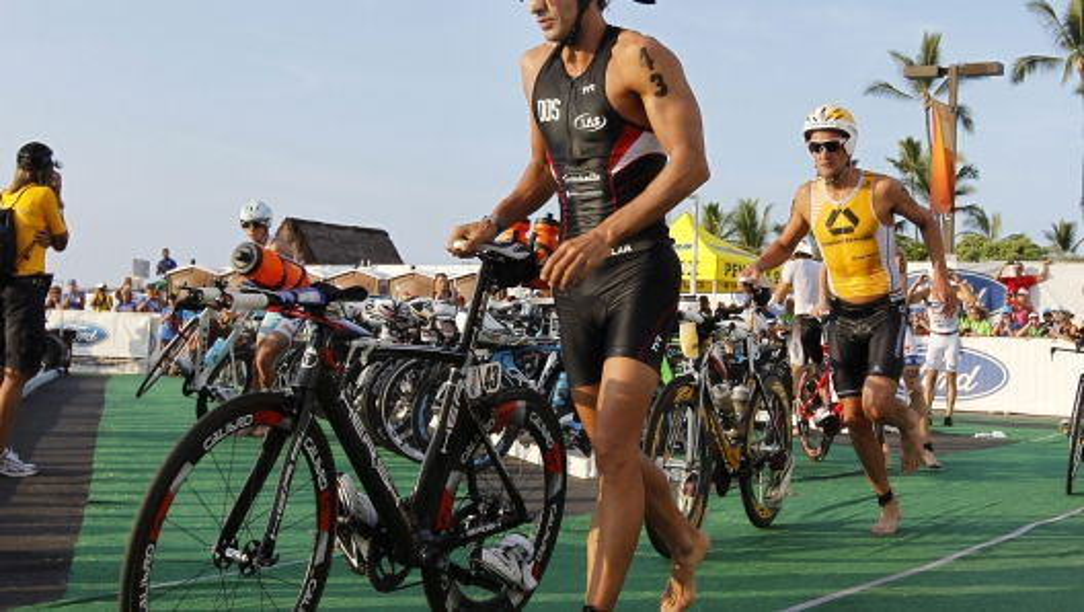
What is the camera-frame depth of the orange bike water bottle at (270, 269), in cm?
349.2
